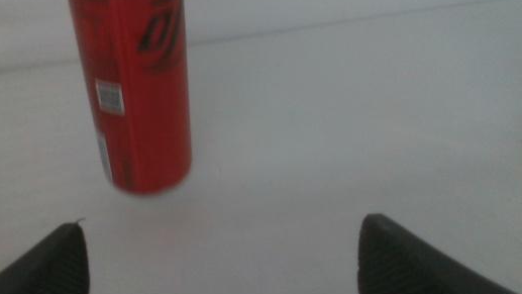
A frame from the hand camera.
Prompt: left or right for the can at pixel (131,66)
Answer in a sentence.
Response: Horizontally, the can at pixel (131,66) is offset from the gripper to the left.

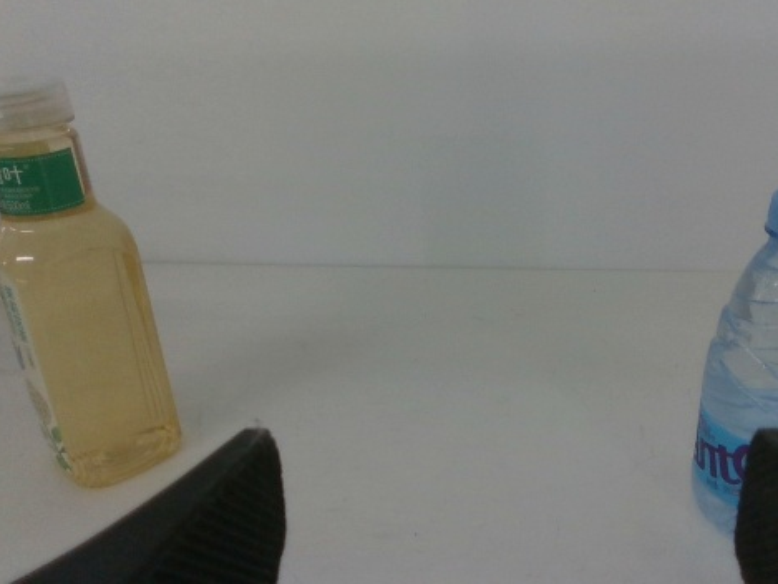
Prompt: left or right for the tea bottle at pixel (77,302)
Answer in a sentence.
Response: Horizontally, the tea bottle at pixel (77,302) is offset from the gripper to the left.

